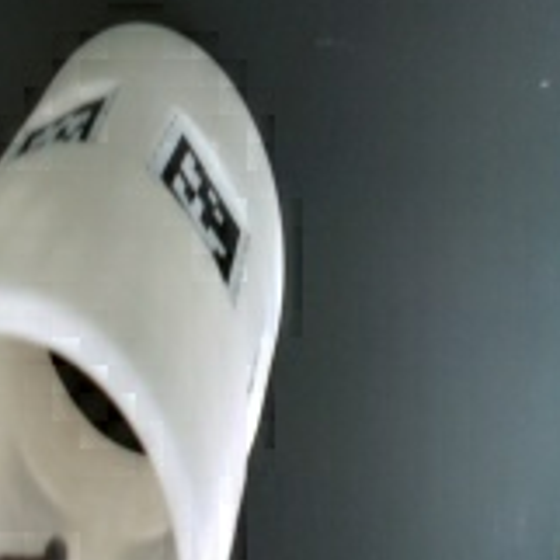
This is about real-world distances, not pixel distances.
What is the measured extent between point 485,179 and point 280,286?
7.1cm

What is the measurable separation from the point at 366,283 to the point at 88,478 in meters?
0.10

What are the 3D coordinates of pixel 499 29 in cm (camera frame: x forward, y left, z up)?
(17.5, -6.9, 4.4)

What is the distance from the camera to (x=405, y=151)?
0.18 metres

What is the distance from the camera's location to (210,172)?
14.0cm

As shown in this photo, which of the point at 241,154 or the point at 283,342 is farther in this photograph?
the point at 283,342

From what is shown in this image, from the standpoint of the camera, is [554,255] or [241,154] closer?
[241,154]

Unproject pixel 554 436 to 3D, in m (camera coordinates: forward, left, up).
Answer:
(0.199, -0.100, -0.032)

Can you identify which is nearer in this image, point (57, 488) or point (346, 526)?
point (57, 488)

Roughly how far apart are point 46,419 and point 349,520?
0.11 meters

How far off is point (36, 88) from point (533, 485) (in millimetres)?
189

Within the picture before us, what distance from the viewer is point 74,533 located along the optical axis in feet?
0.51

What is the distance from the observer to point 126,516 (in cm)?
16.4

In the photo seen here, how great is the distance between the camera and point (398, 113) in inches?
7.03

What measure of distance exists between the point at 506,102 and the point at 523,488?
8.1cm

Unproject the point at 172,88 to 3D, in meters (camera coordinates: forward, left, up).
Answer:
(0.148, 0.029, 0.029)

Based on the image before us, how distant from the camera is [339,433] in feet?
0.65

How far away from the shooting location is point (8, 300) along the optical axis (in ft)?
0.30

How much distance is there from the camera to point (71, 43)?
0.17m

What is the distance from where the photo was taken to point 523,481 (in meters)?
0.20

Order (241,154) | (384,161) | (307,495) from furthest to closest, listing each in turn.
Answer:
(307,495) > (384,161) > (241,154)

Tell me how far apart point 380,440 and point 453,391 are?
2.8 cm

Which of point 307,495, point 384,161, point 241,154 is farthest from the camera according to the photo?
point 307,495
